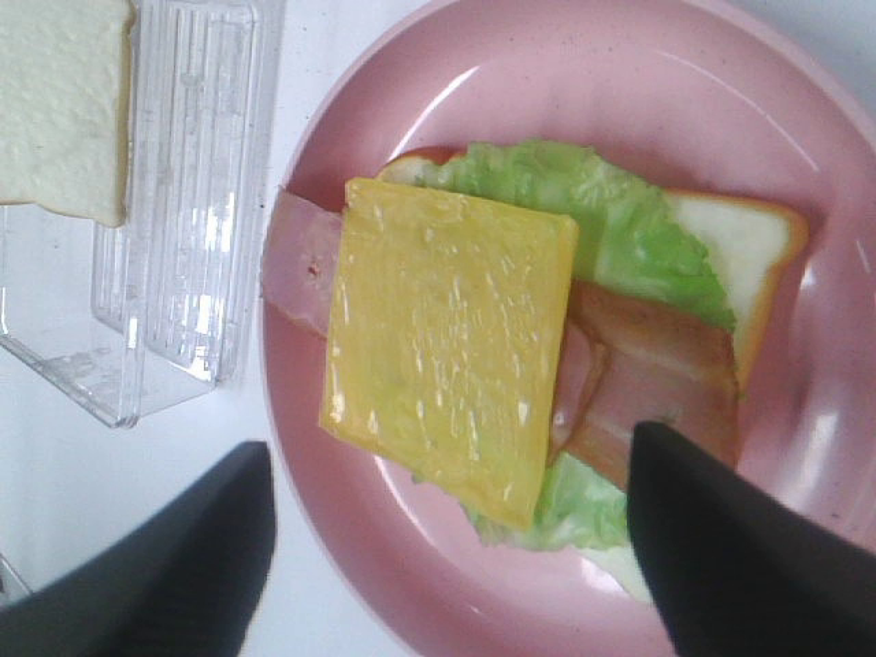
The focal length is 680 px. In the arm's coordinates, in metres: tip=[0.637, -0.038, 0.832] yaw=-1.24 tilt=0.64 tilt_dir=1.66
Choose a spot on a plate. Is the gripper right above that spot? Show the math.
Plate: pixel (689, 95)
Where the gripper would land: (589, 379)
Gap right in the picture ≈ 0.011 m
Gap up in the picture ≈ 0.071 m
Picture right, in the arm's axes = (cos(yaw), sin(yaw)) = (cos(-1.24), sin(-1.24)) = (0.325, -0.946)
Picture up, in the arm's axes = (-sin(yaw), cos(yaw)) = (0.946, 0.325)
Move = gap right × picture right + gap up × picture up = 0.011 × (0.325, -0.946) + 0.071 × (0.946, 0.325) = (0.071, 0.013) m
Goal = tip + move = (0.637, -0.038) + (0.071, 0.013) = (0.708, -0.025) m
Length of the move = √(0.071² + 0.013²) = 0.072 m
Lined up (within 0.02 m)? 0.072 ≥ 0.02, so no
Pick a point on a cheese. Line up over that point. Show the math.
Cheese: pixel (452, 294)
Where the gripper would land: (589, 379)
Gap right in the picture ≈ -0.040 m
Gap up in the picture ≈ 0.017 m
Picture right, in the arm's axes = (cos(yaw), sin(yaw)) = (cos(-1.24), sin(-1.24)) = (0.325, -0.946)
Picture up, in the arm's axes = (-sin(yaw), cos(yaw)) = (0.946, 0.325)
Move = gap right × picture right + gap up × picture up = -0.040 × (0.325, -0.946) + 0.017 × (0.946, 0.325) = (0.003, 0.043) m
Goal = tip + move = (0.637, -0.038) + (0.003, 0.043) = (0.640, 0.005) m
Length of the move = √(0.003² + 0.043²) = 0.043 m
Lined up already (within 0.02 m)? 0.043 ≥ 0.02, so no
